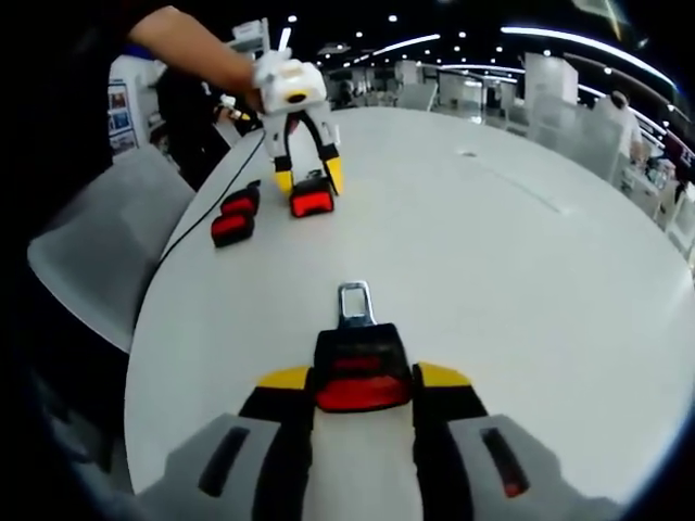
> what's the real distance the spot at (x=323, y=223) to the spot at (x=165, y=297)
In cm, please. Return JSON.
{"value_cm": 20.6}
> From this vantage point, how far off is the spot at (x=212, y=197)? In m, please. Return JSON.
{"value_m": 0.389}
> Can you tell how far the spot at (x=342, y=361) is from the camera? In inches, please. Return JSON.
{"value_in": 4.2}
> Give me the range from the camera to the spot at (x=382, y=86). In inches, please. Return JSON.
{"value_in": 182.7}
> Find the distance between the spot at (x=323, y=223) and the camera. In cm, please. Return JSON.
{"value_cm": 25.4}
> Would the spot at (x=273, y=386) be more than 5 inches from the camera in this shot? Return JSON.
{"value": false}
